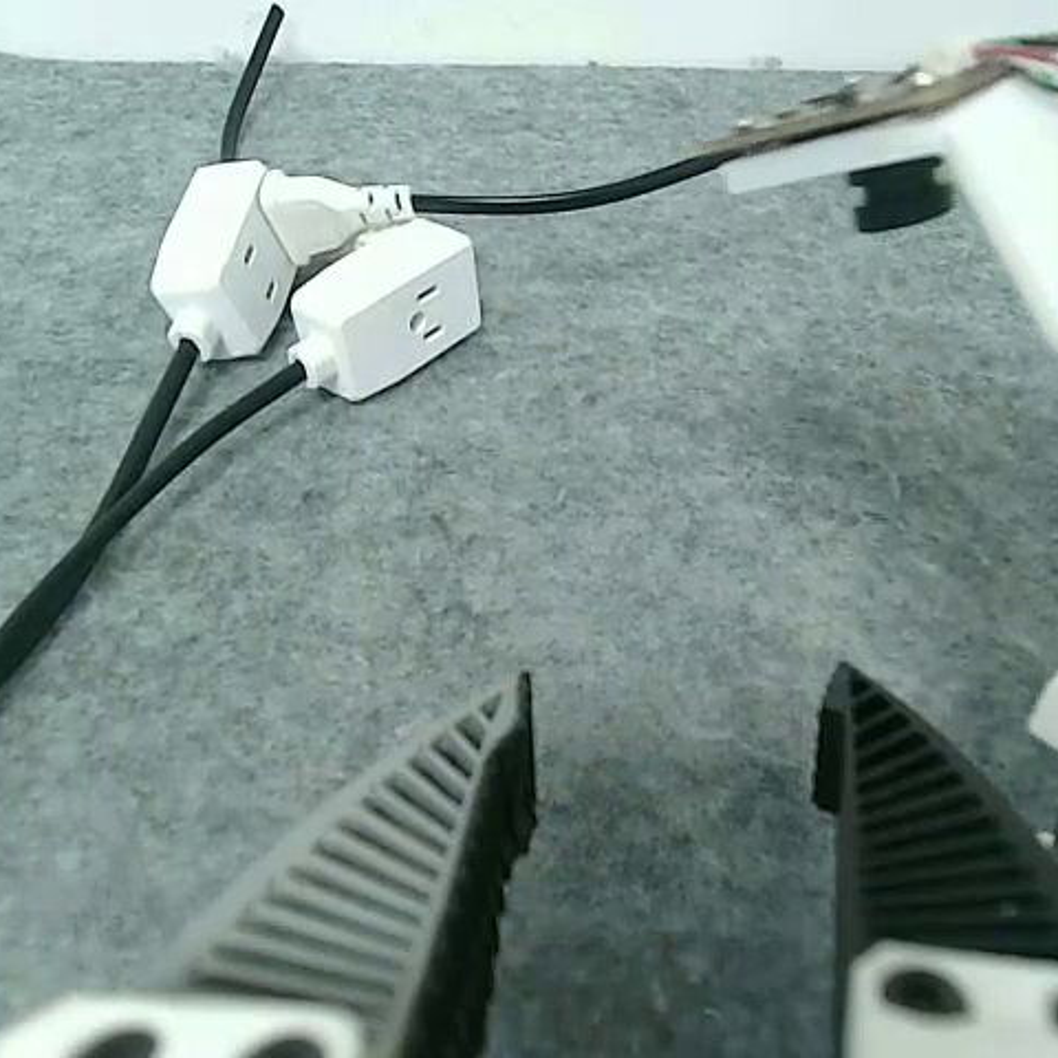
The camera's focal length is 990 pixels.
If you faced the camera, which of your ears, left or right, would be farther from the white connector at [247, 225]? Answer: left
Looking at a transparency of this image from the side where it reads correctly, is the white connector to the left or right? Answer: left
